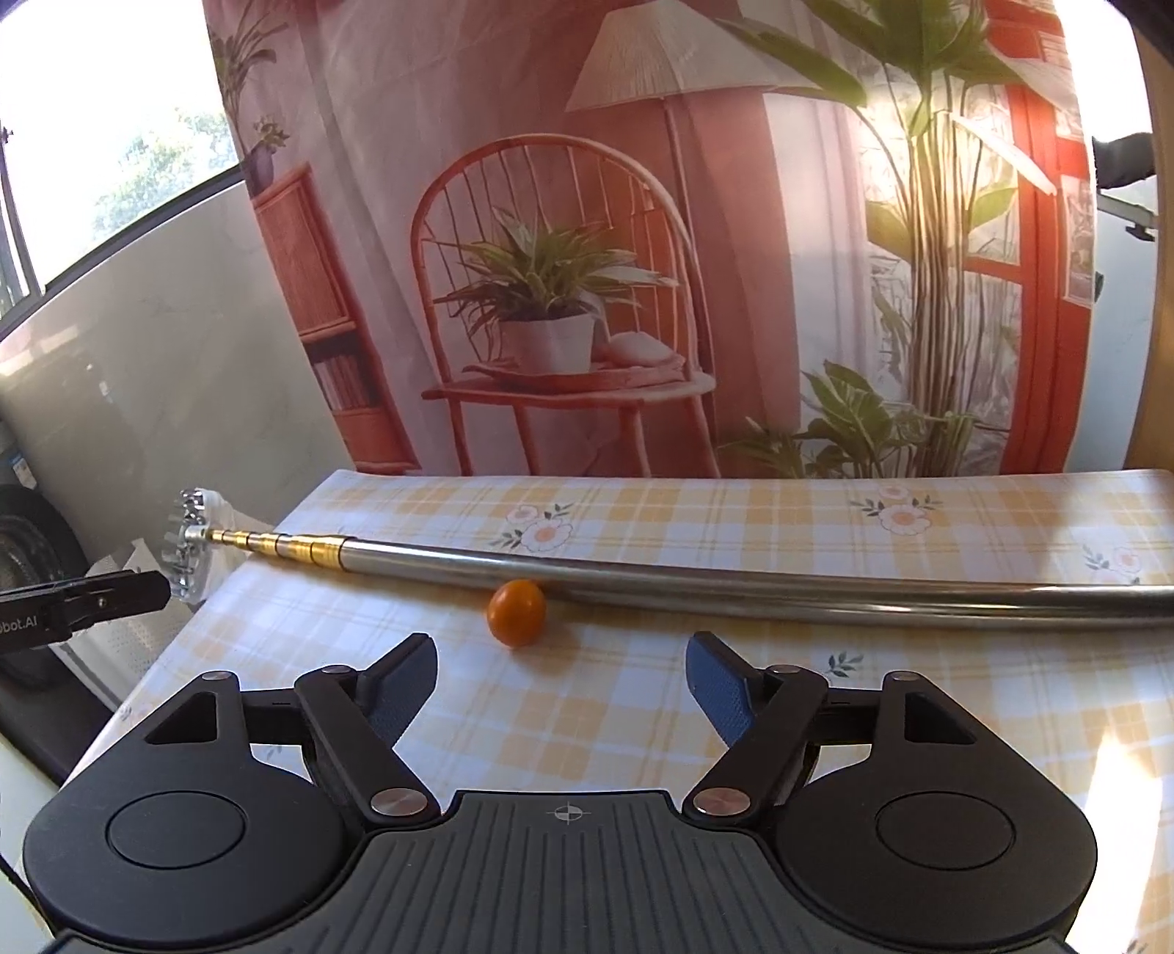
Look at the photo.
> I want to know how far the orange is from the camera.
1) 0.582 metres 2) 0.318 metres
2
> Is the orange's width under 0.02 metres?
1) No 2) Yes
1
